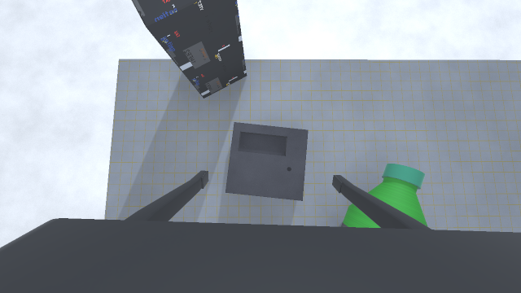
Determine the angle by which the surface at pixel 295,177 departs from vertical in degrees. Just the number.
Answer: 90
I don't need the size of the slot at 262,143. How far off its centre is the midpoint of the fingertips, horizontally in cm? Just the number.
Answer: 3.3
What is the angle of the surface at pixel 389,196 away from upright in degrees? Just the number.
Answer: 36
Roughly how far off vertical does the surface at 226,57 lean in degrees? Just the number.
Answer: 0
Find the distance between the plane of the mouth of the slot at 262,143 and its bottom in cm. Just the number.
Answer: 1.0
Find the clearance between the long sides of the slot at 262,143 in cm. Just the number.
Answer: 2.0
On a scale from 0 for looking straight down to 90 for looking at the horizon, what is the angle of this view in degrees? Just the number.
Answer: 6
